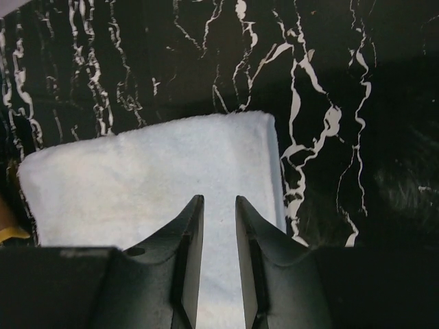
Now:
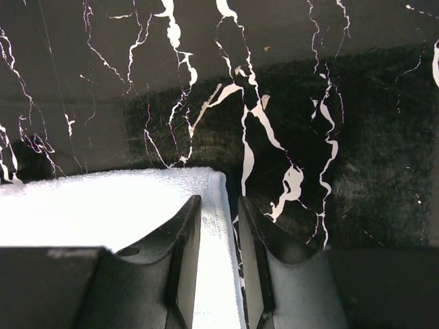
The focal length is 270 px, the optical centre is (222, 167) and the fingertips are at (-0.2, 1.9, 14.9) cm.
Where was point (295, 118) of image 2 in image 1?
[335, 66]
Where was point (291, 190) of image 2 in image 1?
[330, 127]
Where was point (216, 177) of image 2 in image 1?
[265, 119]
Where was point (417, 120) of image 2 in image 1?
out of view
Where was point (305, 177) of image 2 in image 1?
[343, 115]
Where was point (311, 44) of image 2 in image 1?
[349, 5]
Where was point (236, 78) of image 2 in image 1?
[288, 38]
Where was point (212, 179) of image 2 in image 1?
[262, 121]
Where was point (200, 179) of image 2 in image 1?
[252, 122]
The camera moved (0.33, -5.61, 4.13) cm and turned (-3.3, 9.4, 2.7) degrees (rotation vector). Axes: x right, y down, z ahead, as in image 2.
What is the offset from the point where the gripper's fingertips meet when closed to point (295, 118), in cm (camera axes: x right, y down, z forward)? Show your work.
Same point in image 1: (335, 66)
Lens distortion: small
Corrected for the turn = (335, 66) rotated by (3.3, -9.4, -2.7) degrees = (283, 50)
Parallax in y = 50 − 118 = -68 px
Pixels from centre = 50 − 167 = -117 px
Depth = (focal length × move down − pixels from centre × move ahead) / parallax = (270 × (-5.61) − (-117) × 4.13) / (-68) = (-1514.7 − (-483.21)) / (-68) = -1031.49 / (-68) = 15.2 cm
Right of the camera = (x − centre x) × depth / focal length = (295 − 222) × 15.2 / 270 = 4.1 cm
Down from the camera = (y − centre y) × depth / focal length = (118 − 167) × 15.2 / 270 = -2.8 cm
Offset = (right, down, depth) − fingertips = (4.1, -2.8, 15.2) − (-0.2, 1.9, 14.9) = (4.3, -4.7, 0.3) cm
Between the fingers? no
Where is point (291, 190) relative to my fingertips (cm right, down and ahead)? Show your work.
Same point in image 1: (330, 127)
Lens distortion: small
Corrected for the turn = (330, 127) rotated by (3.3, -9.4, -2.7) degrees = (280, 109)
Parallax in y = 109 − 190 = -81 px
Pixels from centre = 109 − 167 = -58 px
Depth = (focal length × move down − pixels from centre × move ahead) / parallax = (270 × (-5.61) − (-58) × 4.13) / (-81) = (-1514.7 − (-239.54)) / (-81) = -1275.16 / (-81) = 15.7 cm
Right of the camera = (x − centre x) × depth / focal length = (291 − 222) × 15.7 / 270 = 4.0 cm
Down from the camera = (y − centre y) × depth / focal length = (190 − 167) × 15.7 / 270 = 1.3 cm
Offset = (right, down, depth) − fingertips = (4.0, 1.3, 15.7) − (-0.2, 1.9, 14.9) = (4.2, -0.6, 0.8) cm
Between the fingers? maybe
